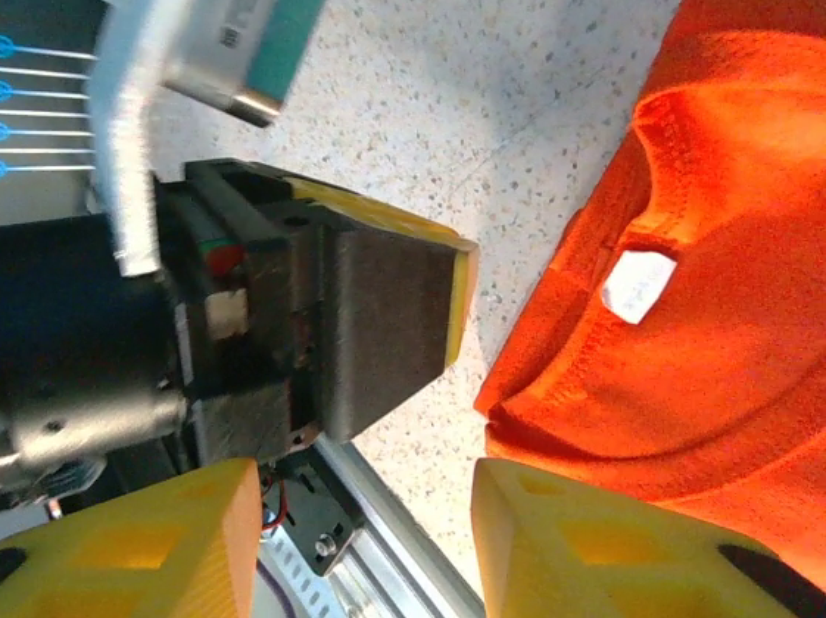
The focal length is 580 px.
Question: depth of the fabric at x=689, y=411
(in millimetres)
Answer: 192

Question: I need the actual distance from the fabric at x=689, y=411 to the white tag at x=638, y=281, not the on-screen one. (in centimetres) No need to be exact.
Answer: 5

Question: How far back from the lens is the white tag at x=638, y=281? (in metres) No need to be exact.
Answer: 0.20

